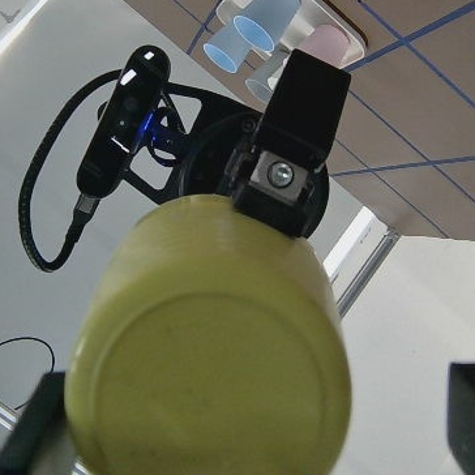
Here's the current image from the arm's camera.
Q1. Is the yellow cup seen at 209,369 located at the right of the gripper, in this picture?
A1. no

